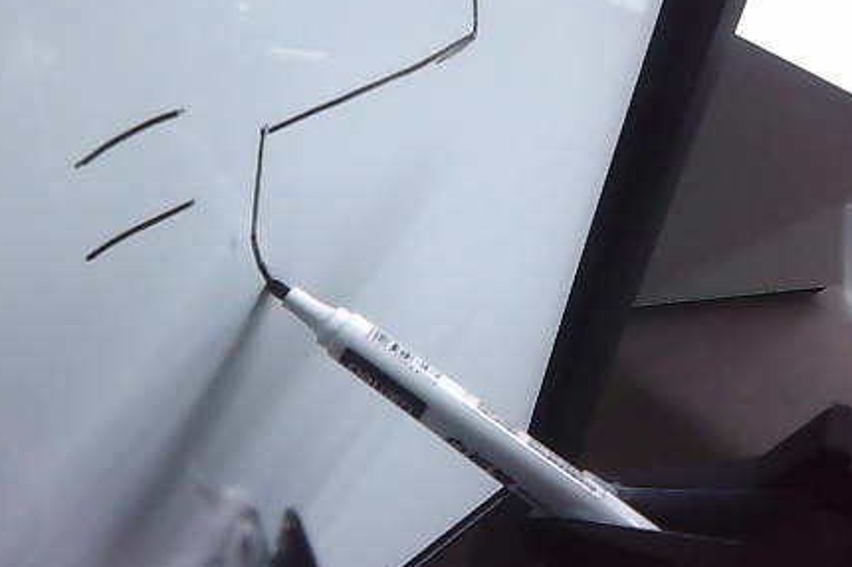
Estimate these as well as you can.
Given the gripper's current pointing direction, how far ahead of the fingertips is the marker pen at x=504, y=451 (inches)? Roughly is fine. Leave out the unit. 5
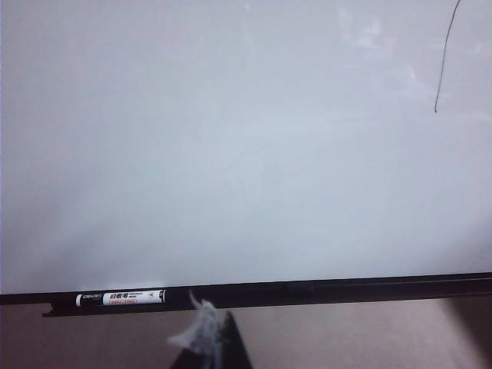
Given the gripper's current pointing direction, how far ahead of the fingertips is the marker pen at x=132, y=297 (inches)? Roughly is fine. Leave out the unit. 10
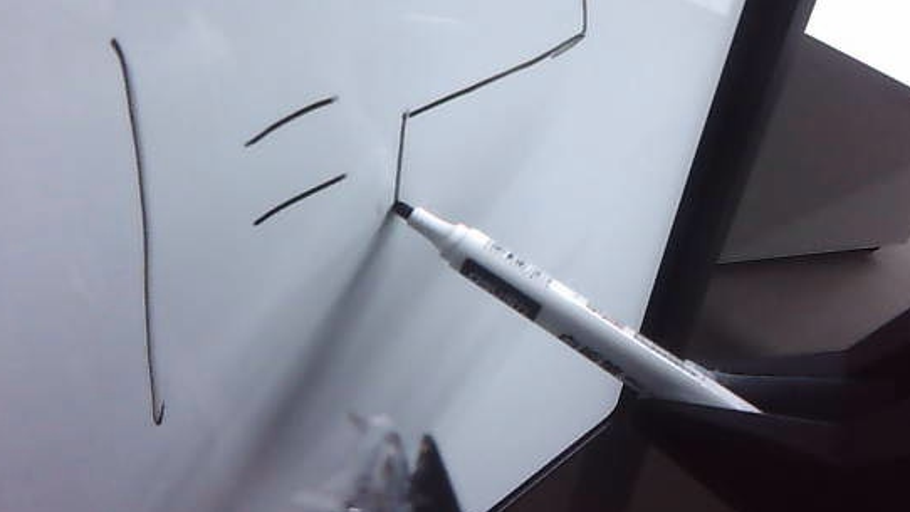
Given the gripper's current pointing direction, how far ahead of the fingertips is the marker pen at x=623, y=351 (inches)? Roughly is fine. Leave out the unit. 4
